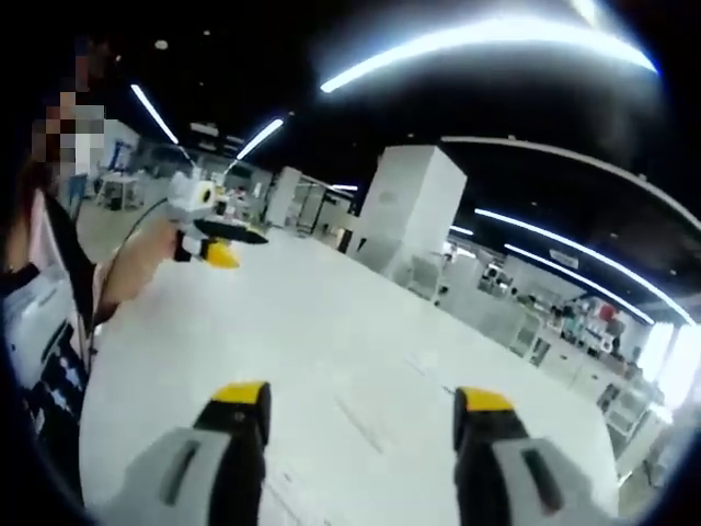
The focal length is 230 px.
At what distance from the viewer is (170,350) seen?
0.22m

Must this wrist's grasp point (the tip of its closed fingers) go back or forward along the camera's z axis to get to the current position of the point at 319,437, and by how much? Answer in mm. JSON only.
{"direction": "forward", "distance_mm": 82}

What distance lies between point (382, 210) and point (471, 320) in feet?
7.84

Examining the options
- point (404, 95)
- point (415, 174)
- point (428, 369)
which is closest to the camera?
point (428, 369)

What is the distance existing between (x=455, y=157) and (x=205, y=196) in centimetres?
345.3

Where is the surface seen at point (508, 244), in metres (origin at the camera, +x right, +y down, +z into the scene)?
(3.800, -0.784, 4.919)

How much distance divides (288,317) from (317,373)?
17.2cm

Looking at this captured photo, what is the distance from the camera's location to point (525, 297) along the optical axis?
178.20 inches

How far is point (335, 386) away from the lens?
0.31 metres

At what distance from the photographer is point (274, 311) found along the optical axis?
0.46m

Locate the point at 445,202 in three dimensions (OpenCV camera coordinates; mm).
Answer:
(1267, -1079, 3090)

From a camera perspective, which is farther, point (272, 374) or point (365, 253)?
point (365, 253)

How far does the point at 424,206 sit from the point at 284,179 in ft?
11.58

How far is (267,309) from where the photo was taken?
45.8cm

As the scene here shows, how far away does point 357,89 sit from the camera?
2170mm

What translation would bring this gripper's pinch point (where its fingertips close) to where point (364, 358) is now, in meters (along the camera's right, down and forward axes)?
(-0.001, 0.103, 0.292)

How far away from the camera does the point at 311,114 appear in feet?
9.87

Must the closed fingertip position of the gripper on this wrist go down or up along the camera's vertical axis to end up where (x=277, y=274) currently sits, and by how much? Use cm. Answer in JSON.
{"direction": "up", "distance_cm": 5.9}

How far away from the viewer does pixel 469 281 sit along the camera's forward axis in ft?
7.62

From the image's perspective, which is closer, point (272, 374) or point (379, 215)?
point (272, 374)

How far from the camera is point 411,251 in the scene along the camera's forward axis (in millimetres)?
2891

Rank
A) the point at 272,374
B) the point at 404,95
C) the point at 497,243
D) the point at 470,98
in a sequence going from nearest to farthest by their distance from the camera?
1. the point at 272,374
2. the point at 470,98
3. the point at 404,95
4. the point at 497,243

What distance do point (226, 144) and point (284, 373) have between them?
218.91 inches

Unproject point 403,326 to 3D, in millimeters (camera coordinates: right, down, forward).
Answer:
(137, 153, 683)

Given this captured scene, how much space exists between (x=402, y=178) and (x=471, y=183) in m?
1.56

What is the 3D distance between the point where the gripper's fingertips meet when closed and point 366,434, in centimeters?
17.8

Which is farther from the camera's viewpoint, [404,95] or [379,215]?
[379,215]
